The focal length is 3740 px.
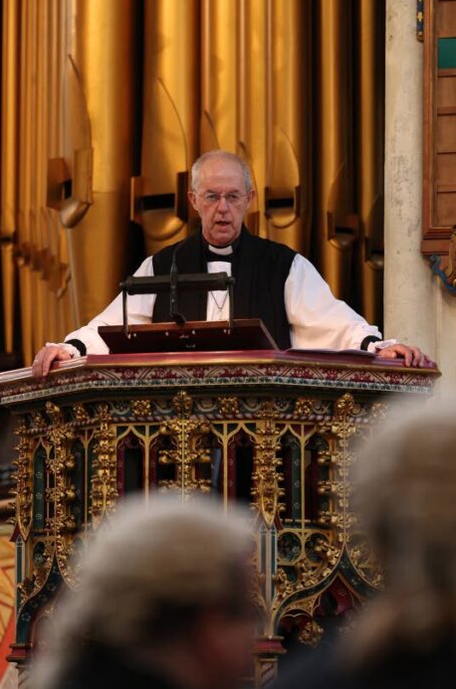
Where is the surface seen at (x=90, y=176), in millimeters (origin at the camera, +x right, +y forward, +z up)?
(-526, 14270, 642)

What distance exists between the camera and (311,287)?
1171 cm

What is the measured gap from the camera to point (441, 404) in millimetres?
4236

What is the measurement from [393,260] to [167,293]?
1540mm

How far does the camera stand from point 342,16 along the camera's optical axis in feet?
46.3

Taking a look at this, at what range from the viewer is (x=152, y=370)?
9.19 metres

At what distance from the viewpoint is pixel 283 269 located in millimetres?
11813

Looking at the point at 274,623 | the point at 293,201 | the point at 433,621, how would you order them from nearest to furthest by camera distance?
the point at 433,621, the point at 274,623, the point at 293,201

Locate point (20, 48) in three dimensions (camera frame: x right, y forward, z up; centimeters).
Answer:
(-91, 1637, 130)

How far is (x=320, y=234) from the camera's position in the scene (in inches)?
544

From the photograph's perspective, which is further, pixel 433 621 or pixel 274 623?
pixel 274 623

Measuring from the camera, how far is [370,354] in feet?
31.2

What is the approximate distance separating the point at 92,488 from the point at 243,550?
16.0 ft

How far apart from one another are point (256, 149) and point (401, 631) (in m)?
10.2

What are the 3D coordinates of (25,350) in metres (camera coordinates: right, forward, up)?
(-0.86, 15.87, -0.03)

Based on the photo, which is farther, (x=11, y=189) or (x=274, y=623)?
(x=11, y=189)

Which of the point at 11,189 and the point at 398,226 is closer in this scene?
the point at 398,226

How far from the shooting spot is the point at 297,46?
45.7ft

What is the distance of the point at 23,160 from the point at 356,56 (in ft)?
8.01

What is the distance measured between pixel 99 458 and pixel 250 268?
8.70 feet

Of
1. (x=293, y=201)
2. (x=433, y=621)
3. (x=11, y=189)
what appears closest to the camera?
(x=433, y=621)

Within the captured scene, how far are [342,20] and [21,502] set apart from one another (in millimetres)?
4617

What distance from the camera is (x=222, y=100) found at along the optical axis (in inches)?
554
